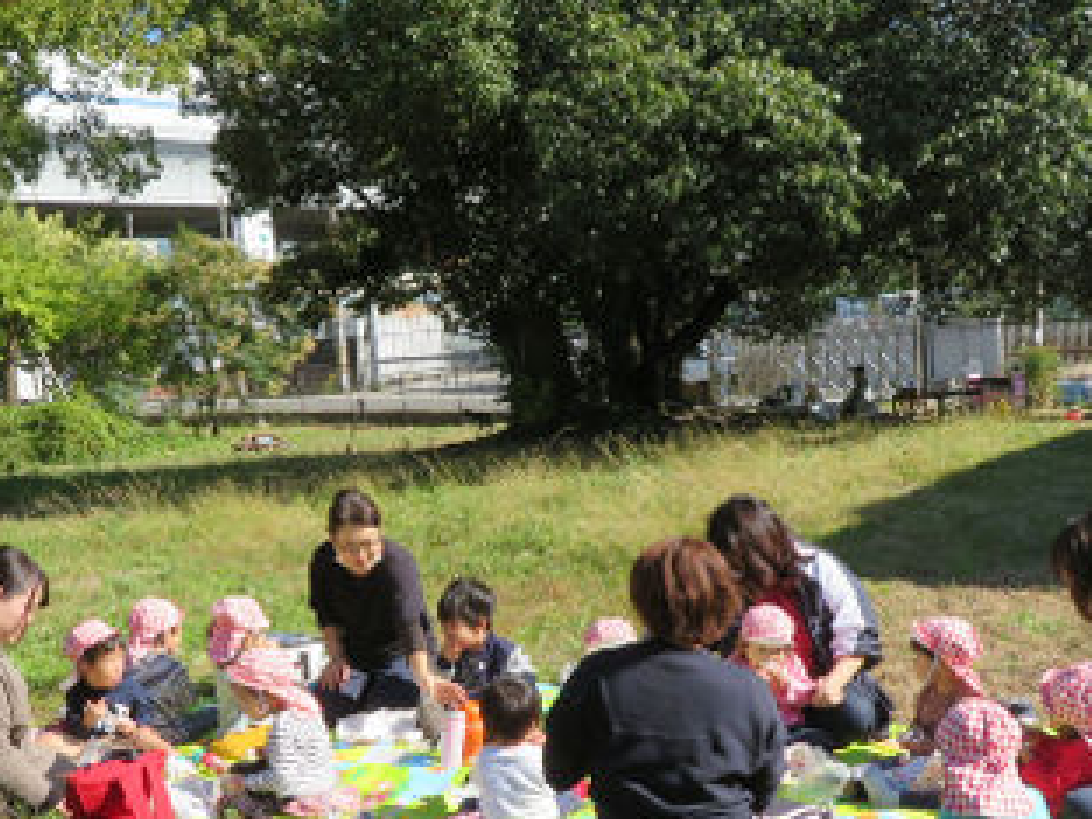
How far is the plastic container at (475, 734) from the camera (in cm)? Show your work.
Edge pixels: (474, 699), (473, 761)
Real size ≈ 27.4 cm
Size in the image = √((474 − 473)² + (761 − 699)²) = 62 px
Focal length ≈ 1460 px
Depth = focal length × real size ÷ size in the image = 1460 × 27.4 ÷ 62 = 645.2 cm
